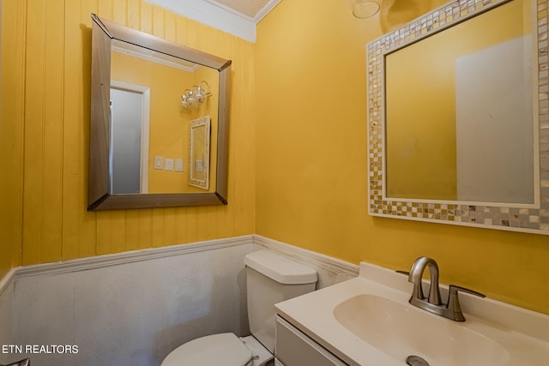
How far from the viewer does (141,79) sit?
4.04 ft

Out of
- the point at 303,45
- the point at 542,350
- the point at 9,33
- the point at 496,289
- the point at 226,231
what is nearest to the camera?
the point at 542,350

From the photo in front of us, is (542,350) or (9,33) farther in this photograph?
(9,33)

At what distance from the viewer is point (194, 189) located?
1389 millimetres

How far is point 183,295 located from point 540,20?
1.74m

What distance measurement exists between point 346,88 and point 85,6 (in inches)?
49.0

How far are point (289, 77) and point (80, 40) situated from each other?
101 centimetres

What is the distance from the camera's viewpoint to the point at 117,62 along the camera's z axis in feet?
3.77

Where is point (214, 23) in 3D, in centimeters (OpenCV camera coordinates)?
(-37, -98, 146)

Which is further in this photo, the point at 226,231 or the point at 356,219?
the point at 226,231

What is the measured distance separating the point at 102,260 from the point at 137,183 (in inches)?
15.3

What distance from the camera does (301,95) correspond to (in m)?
1.27

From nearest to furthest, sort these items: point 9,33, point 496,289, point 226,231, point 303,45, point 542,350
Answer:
1. point 542,350
2. point 496,289
3. point 9,33
4. point 303,45
5. point 226,231

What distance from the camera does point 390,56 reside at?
901 millimetres

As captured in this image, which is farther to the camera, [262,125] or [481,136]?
[262,125]

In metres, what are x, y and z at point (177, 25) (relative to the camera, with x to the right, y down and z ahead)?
(-0.54, -0.89, 1.33)

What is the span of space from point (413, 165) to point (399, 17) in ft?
1.82

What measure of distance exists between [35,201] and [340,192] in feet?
4.26

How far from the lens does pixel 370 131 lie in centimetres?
95

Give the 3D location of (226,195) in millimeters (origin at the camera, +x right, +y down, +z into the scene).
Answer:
(-305, 76, 1498)

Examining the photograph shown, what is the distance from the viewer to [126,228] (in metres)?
1.19

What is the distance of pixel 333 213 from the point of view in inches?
43.4

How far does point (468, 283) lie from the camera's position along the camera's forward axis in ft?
2.35
